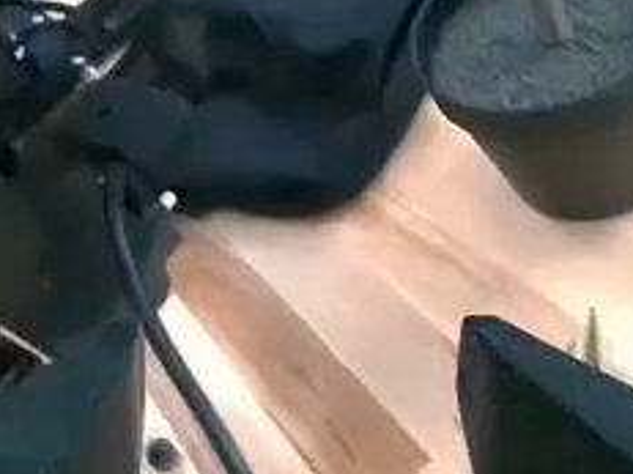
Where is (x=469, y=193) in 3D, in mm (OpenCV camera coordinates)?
(78, -23, 472)

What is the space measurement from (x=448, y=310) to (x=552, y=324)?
0.162 ft

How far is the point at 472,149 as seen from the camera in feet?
1.605

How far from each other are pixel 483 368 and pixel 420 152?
1.348ft

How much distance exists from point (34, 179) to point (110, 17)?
0.538 metres

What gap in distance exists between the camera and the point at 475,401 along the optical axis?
0.102 metres

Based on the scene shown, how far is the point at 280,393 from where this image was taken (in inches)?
17.50

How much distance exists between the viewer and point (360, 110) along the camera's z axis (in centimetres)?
51.1

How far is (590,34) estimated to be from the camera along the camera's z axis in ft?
1.268

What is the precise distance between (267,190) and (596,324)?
7.74 inches

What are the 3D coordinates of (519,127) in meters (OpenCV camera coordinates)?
(0.080, -0.044, 0.363)

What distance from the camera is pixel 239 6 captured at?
1.846 ft

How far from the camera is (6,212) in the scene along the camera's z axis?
0.208m

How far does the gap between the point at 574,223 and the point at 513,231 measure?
0.092ft

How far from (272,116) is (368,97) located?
2.51 inches

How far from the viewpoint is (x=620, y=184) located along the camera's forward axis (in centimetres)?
40.3

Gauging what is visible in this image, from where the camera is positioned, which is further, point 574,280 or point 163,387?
point 163,387

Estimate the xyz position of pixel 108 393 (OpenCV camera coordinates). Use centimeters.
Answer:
(-2.0, 1.5, 8.4)

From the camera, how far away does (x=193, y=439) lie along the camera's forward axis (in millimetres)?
448
